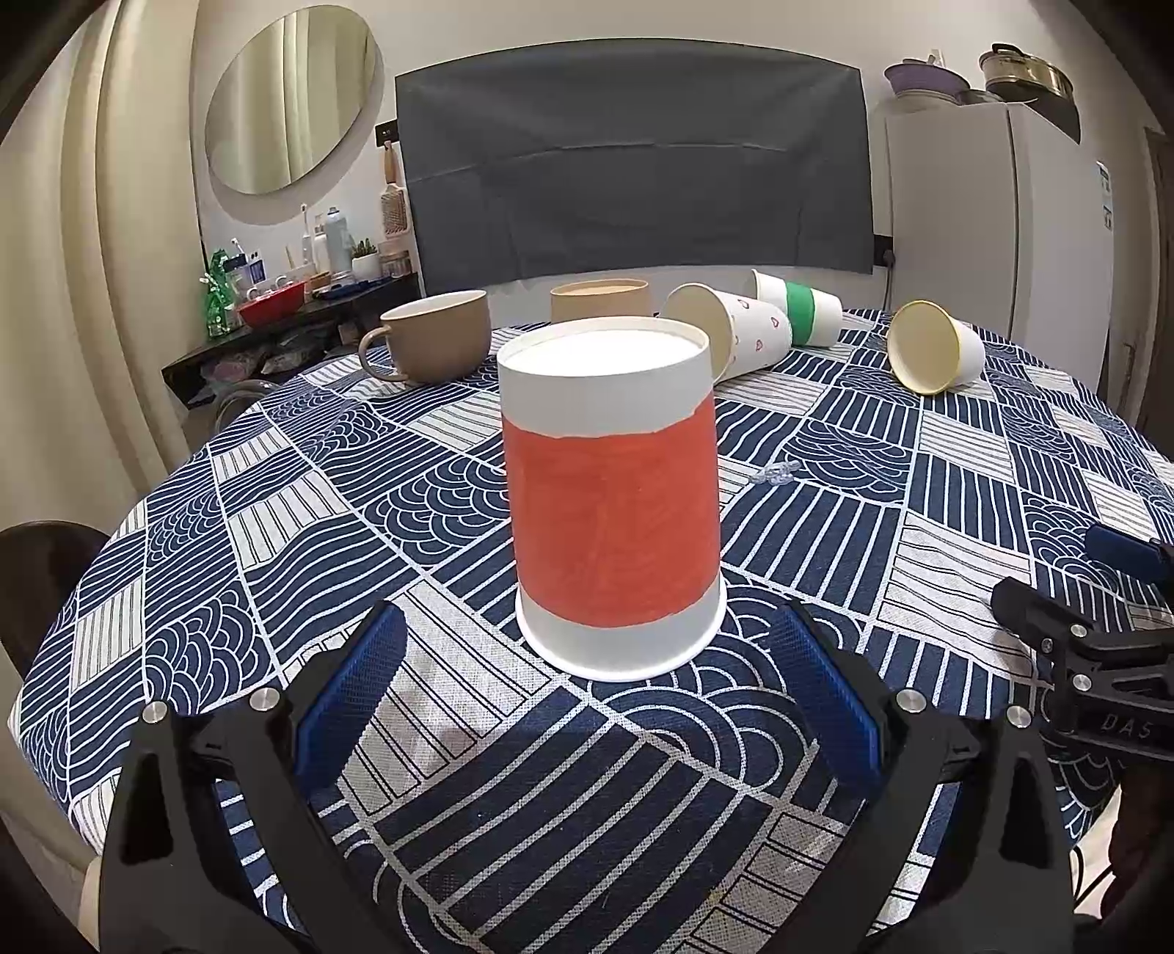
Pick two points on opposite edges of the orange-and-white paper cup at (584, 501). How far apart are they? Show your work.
Physical size ≈ 5.4 cm
Endpoints: (510, 507), (717, 492)
Size in pixels = √((717 − 510)² + (507 − 492)²) = 208 px
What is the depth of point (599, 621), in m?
0.12
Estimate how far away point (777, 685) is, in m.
0.12
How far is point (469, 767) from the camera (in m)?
0.10
